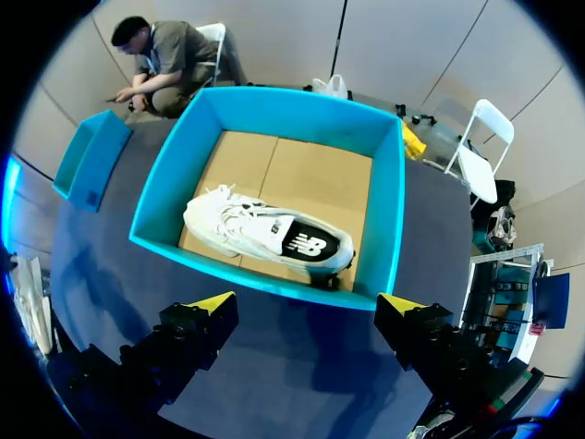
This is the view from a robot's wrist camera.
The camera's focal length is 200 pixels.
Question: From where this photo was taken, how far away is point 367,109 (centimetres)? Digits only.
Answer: 27

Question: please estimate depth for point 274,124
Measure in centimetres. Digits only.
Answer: 36

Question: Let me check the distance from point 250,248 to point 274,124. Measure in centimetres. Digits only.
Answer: 26

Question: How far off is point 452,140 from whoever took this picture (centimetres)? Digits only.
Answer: 135

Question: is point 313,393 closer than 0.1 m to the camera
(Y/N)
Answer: N

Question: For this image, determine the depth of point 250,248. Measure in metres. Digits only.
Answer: 0.25

